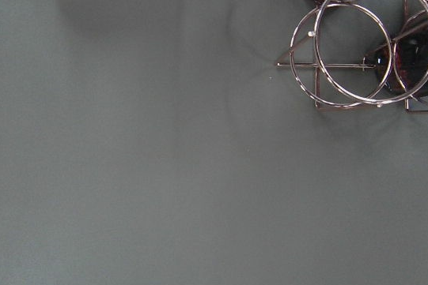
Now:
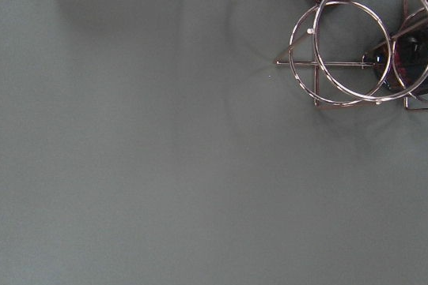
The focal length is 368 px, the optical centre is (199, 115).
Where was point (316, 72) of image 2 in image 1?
[316, 73]
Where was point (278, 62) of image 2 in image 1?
[278, 64]
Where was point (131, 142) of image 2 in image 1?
[132, 144]
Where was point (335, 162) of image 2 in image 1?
[335, 164]
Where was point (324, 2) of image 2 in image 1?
[325, 5]
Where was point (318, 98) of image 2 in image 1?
[319, 100]
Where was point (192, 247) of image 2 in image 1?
[192, 249]
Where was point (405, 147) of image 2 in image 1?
[406, 149]
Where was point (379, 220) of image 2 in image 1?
[379, 222]
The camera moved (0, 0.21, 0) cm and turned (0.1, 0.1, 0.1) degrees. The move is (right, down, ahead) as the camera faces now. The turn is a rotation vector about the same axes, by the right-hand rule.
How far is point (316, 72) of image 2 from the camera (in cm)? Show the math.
Same point in image 1: (316, 73)
Lens distortion: small
With the camera's turn undone = (316, 73) rotated by (-0.1, -0.1, -0.1) degrees = (315, 73)
Shift in x = 315 - 316 = -1 px, too small to triangulate
Estimated depth ≈ 36.2 cm
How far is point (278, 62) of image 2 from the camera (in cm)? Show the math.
Same point in image 1: (278, 64)
Lens distortion: small
With the camera's turn undone = (278, 64) rotated by (-0.1, -0.1, -0.1) degrees = (277, 65)
Shift in y = 65 - 62 = 3 px, too small to triangulate
Estimated depth ≈ 36.2 cm
